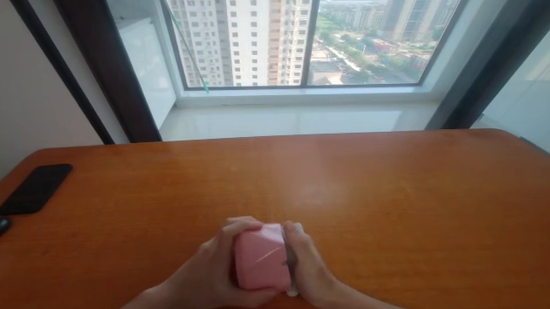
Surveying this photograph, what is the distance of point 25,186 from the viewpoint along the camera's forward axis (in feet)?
1.765

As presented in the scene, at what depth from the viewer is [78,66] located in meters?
0.542

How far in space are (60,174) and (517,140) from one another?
1071 mm

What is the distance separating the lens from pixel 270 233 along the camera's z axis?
13.04 inches

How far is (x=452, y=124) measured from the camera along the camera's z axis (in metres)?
0.858

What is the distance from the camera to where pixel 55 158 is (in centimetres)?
62.3

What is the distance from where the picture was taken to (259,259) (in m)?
0.305

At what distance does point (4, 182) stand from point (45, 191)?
115mm

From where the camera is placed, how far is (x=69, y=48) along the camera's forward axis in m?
0.514

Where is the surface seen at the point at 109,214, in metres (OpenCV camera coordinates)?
(-0.308, 0.147, 0.480)

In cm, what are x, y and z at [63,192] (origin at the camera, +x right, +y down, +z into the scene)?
(-44.3, 10.5, 53.4)

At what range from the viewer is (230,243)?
322mm

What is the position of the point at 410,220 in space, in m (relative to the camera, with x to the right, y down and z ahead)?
(0.221, 0.143, 0.462)

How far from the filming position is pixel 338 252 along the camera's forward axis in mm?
414

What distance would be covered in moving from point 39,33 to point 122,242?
0.505 m
